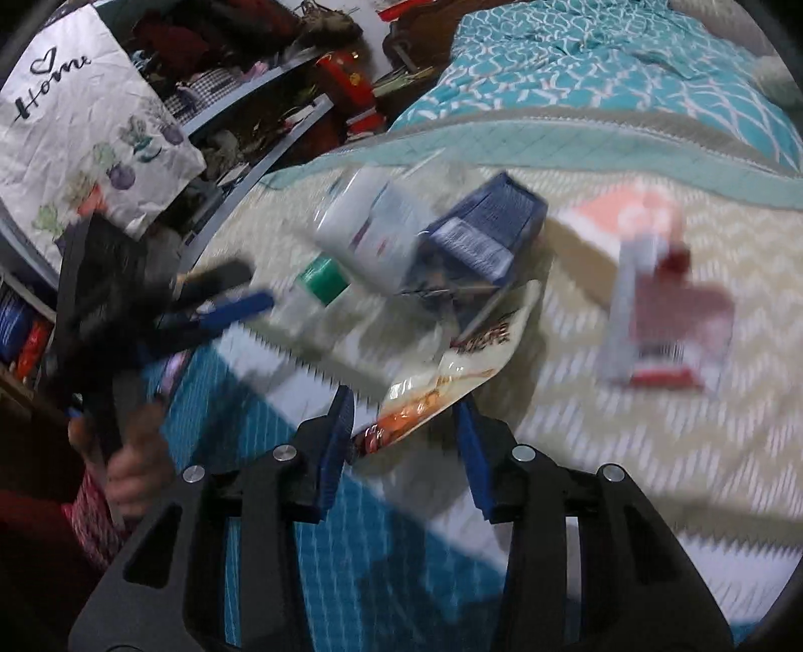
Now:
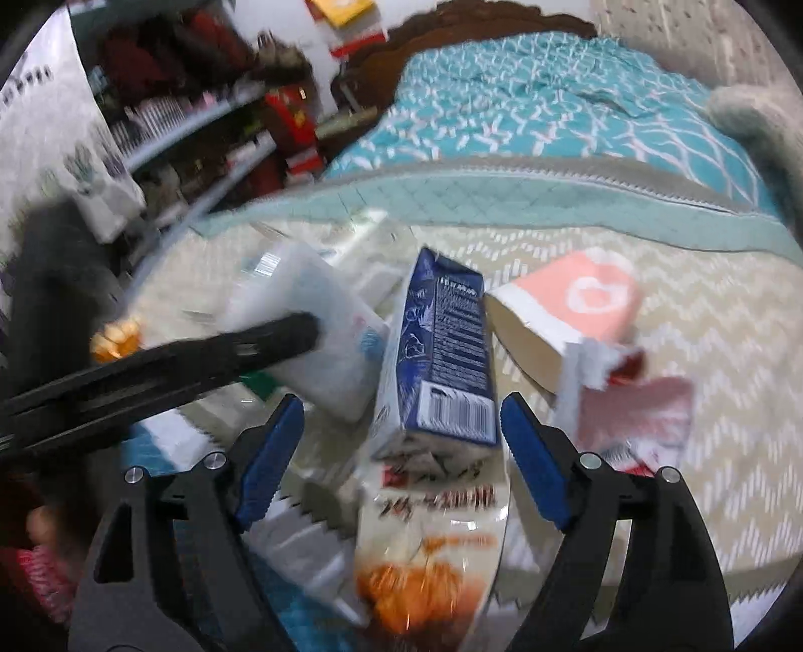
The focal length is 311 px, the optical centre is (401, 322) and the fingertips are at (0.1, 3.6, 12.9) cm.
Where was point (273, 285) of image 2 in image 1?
[356, 203]
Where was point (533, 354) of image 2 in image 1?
[591, 270]
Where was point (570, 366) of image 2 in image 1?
[626, 263]
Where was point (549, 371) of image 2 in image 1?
[605, 285]
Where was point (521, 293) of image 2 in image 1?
[579, 216]
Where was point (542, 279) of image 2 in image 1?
[599, 205]
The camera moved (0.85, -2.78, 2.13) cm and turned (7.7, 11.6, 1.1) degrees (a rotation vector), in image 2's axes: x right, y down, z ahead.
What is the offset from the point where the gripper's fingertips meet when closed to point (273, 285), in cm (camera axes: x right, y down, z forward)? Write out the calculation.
In image 1: (356, 203)
Lens distortion: too large to triangulate
Estimated depth ≈ 12.9 cm
Right of the camera ≈ -5.6 cm
Down from the camera ≈ -1.7 cm
From the fingertips = (right, down, depth) - fingertips = (-5.6, -1.7, 12.9) - (0.1, 3.6, 12.9) = (-5.7, -5.3, 0.0) cm
Is that point where the fingertips would close? no
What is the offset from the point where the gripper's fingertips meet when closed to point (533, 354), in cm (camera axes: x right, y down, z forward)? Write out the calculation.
In image 1: (591, 270)
Lens distortion: too large to triangulate
Estimated depth ≈ 15.5 cm
Right of the camera ≈ 7.1 cm
Down from the camera ≈ 1.7 cm
From the fingertips = (right, down, depth) - fingertips = (7.1, 1.7, 15.5) - (0.1, 3.6, 12.9) = (7.0, -1.9, 2.6) cm
Is that point where the fingertips would close? no
